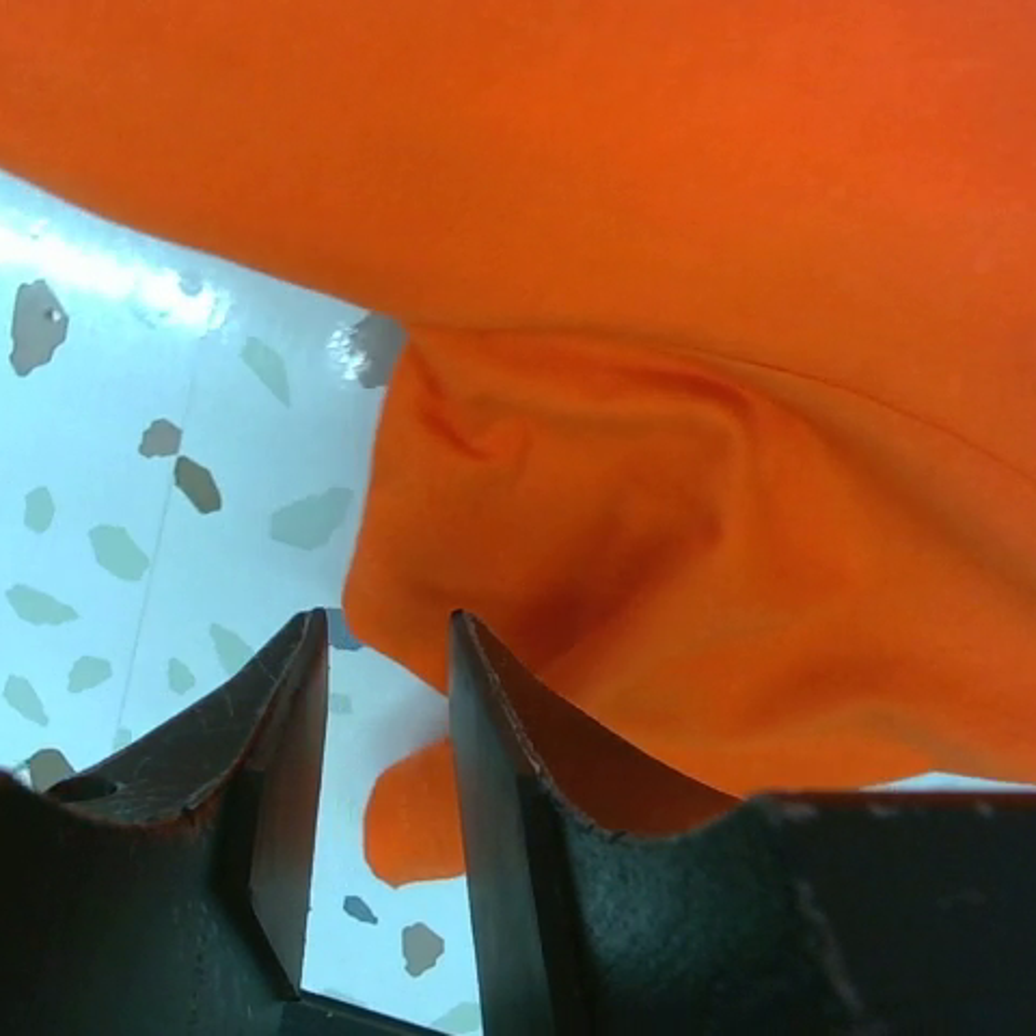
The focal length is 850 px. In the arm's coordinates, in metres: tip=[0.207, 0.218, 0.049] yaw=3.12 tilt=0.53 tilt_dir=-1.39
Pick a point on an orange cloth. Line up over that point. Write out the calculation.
Orange cloth: at (717, 260)
Going straight down, the gripper lands at: (403, 569)
Offset right in the image: about 0.056 m
Offset up in the image: about 0.062 m
Image right, in the arm's axes = (cos(yaw), sin(yaw)) = (cos(3.12), sin(3.12)) = (-1.000, 0.022)
Image up, in the arm's axes = (-sin(yaw), cos(yaw)) = (-0.022, -1.000)
Move = offset right * image right + offset up * image up = 0.056 * (-1.000, 0.022) + 0.062 * (-0.022, -1.000) = (-0.057, -0.061) m
Goal = tip + move = (0.207, 0.218) + (-0.057, -0.061) = (0.150, 0.157) m
Length of the move = sqrt((-0.057)^2 + (-0.061)^2) = 0.083 m
Lined up before the move (within 0.02 m)? 0.083 >= 0.02, so no
